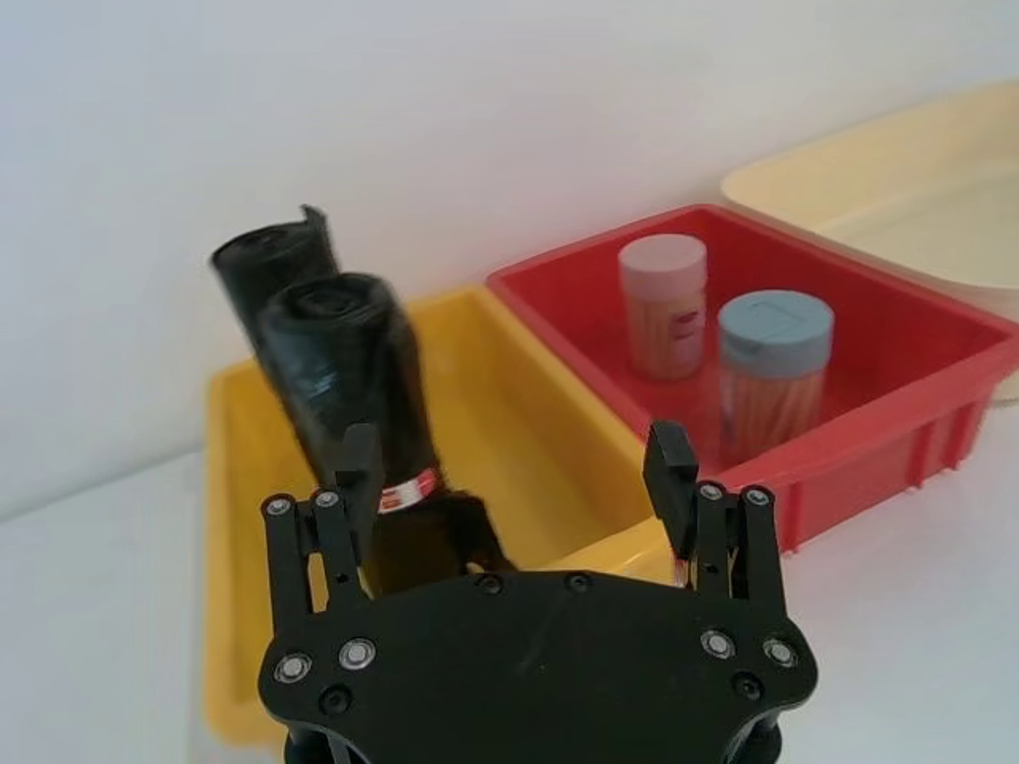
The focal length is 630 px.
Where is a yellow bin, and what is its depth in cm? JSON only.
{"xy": [526, 438], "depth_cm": 39.7}
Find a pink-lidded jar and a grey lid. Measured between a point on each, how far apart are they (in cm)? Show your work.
Pink-lidded jar: pixel (663, 269), depth ~ 37.4 cm
Grey lid: pixel (776, 333), depth ~ 29.6 cm
Gap in the image plane ~ 5.6 cm
Depth gap = 37.4 - 29.6 = 7.8 cm
Total distance = sqrt(gap in the image plane**2 + depth gap**2) = sqrt(5.6**2 + 7.8**2) = 9.6 cm
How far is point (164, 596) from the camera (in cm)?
35.7
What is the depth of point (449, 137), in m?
0.421
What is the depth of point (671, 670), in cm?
9.9
